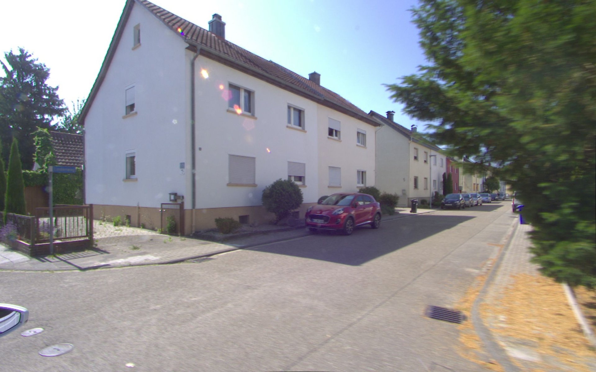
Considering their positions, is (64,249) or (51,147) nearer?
(64,249)

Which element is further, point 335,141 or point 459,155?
point 335,141

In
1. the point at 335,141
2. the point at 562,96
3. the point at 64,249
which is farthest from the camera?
the point at 335,141

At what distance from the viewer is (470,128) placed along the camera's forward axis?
12.1 feet

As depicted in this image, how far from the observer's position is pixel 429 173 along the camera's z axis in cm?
3557

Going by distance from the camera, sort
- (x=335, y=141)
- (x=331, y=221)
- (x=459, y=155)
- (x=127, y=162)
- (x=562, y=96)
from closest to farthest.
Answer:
(x=562, y=96)
(x=459, y=155)
(x=331, y=221)
(x=127, y=162)
(x=335, y=141)

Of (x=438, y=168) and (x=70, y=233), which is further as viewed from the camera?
(x=438, y=168)

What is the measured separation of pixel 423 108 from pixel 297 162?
38.1 ft

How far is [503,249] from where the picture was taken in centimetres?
886

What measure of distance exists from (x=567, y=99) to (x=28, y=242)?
11.1 meters

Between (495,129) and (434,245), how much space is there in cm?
669

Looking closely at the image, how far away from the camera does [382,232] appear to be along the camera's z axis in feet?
41.3

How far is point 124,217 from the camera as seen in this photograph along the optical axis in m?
13.6

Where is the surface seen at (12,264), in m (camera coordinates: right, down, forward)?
(-6.27, 1.54, 6.69)

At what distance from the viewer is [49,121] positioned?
38.2 metres

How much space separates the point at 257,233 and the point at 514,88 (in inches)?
358

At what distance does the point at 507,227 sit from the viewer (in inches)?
575

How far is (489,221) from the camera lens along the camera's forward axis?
1735cm

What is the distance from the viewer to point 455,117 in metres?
3.82

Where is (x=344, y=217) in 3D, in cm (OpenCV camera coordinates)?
(166, 88, 1102)

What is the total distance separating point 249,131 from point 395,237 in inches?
283

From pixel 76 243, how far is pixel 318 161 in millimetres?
11799

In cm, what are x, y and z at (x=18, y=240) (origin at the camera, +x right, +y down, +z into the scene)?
(-746, 124, 813)
